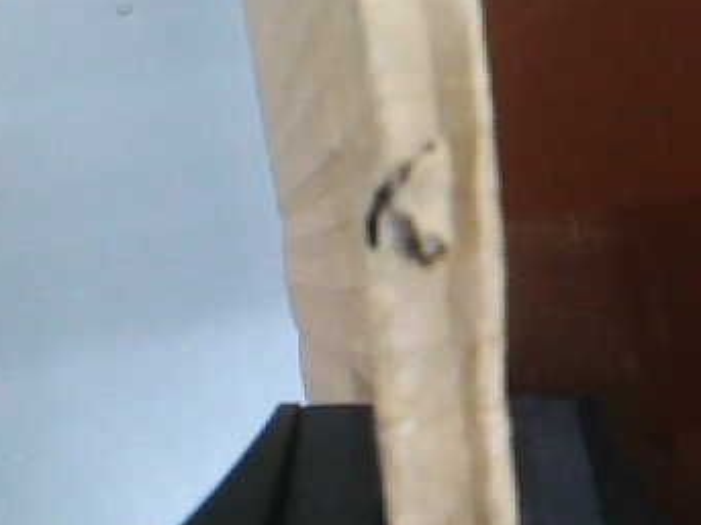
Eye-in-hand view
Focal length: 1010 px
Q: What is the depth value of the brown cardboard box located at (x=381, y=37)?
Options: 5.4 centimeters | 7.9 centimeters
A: 7.9 centimeters
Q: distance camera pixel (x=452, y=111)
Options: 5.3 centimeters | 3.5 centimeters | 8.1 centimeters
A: 8.1 centimeters
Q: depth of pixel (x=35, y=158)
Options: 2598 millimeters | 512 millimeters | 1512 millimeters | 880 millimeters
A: 1512 millimeters
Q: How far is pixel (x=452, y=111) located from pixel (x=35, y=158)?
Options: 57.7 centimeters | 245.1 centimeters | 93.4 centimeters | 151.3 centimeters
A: 151.3 centimeters
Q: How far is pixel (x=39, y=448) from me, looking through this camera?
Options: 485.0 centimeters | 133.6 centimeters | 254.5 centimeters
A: 133.6 centimeters
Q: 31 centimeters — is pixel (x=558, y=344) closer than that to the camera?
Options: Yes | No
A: Yes
